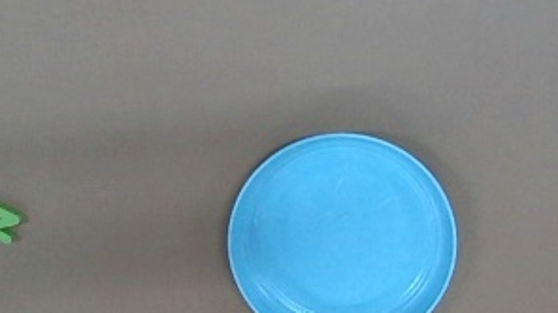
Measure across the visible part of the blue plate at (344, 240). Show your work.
Actual span ~ 19.6 cm
Edge pixels: (229, 242), (455, 242)
Apparent span = 455 - 229 = 226 px
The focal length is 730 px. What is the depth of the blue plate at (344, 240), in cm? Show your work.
Depth = focal length * actual span / apparent span = 730 * 19.6 / 226 = 63.3 cm
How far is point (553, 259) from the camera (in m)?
0.649
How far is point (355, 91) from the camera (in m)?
0.631
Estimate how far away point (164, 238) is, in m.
0.658
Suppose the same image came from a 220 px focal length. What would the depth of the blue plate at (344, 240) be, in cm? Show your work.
Depth = focal length * actual span / apparent span = 220 * 19.6 / 226 = 19.1 cm
